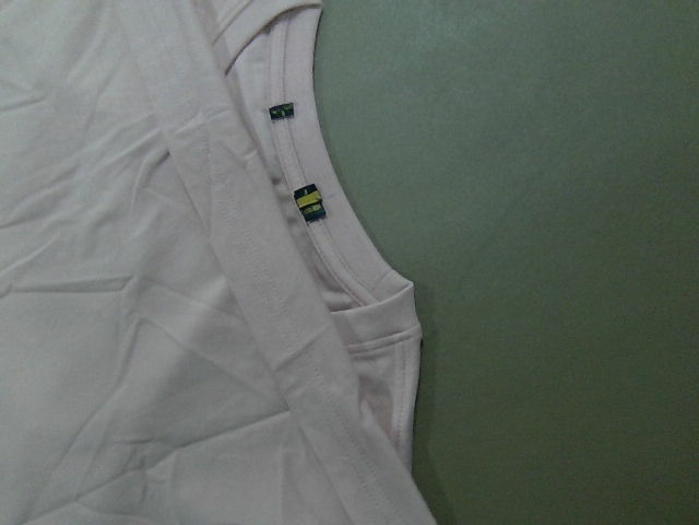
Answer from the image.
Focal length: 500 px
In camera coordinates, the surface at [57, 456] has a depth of twenty-five centimetres.
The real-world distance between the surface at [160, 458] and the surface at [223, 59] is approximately twenty centimetres.
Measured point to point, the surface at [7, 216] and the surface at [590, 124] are thirty centimetres apart.
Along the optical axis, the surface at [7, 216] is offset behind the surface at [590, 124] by four centimetres.
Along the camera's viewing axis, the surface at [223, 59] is twenty-six centimetres out.
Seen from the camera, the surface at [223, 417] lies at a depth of twenty-four centimetres.
